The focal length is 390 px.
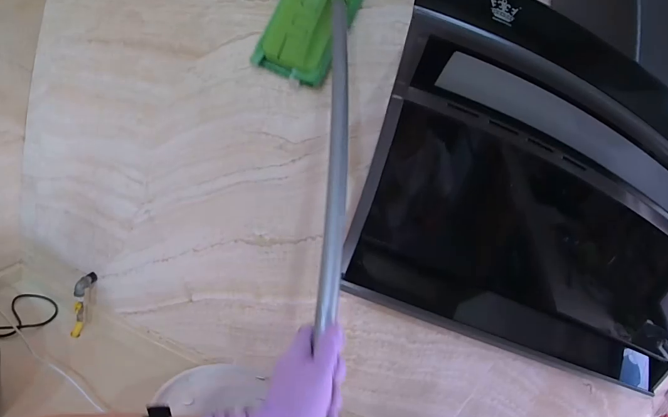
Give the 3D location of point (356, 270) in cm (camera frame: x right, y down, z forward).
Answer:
(7.9, 20.8, 131.1)

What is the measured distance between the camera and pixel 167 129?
0.707m

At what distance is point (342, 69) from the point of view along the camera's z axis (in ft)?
1.551

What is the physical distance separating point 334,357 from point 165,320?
64.3 cm

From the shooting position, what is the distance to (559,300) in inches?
53.77

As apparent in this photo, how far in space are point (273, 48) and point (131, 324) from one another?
720mm

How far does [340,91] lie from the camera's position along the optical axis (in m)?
0.457

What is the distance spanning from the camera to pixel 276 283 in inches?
29.91

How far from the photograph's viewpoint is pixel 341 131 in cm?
43.5

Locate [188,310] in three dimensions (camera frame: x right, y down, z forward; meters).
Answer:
(-0.317, 0.228, 0.792)

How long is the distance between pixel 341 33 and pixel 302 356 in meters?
0.411

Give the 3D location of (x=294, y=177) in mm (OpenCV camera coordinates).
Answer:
(-72, -57, 708)

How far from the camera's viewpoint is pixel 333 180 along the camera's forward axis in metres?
0.410

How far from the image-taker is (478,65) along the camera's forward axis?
0.442 meters

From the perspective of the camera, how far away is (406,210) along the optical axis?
1.265 meters
